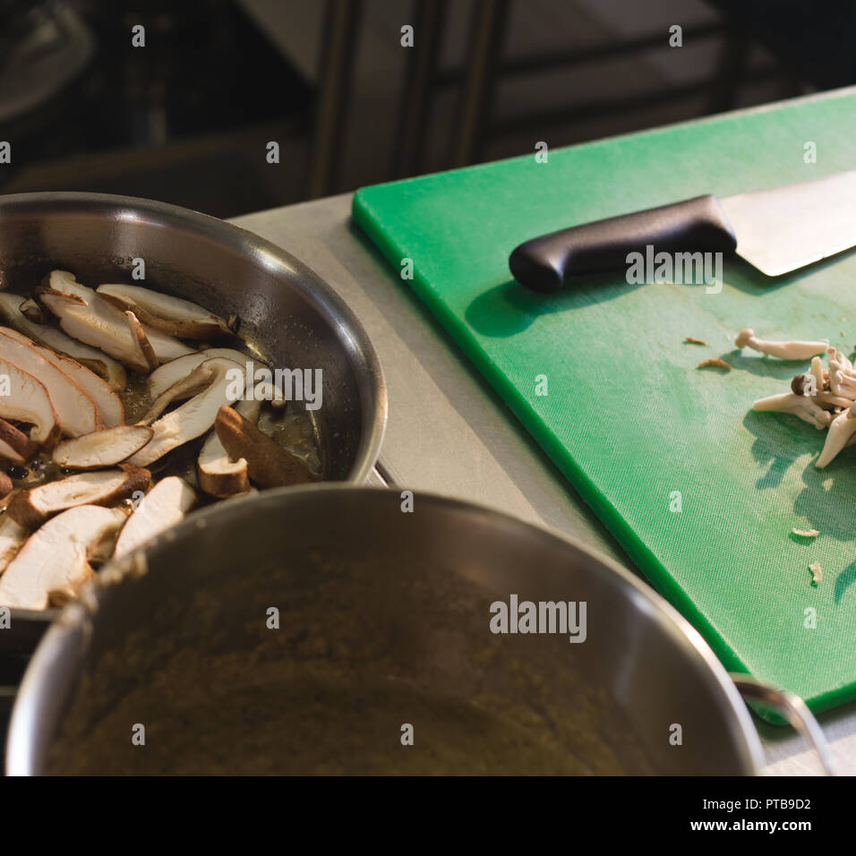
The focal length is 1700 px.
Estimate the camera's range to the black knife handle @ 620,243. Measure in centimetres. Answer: 88.0 centimetres
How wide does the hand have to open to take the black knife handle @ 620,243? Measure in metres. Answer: 0.026 metres
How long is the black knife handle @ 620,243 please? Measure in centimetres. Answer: 11.5 centimetres
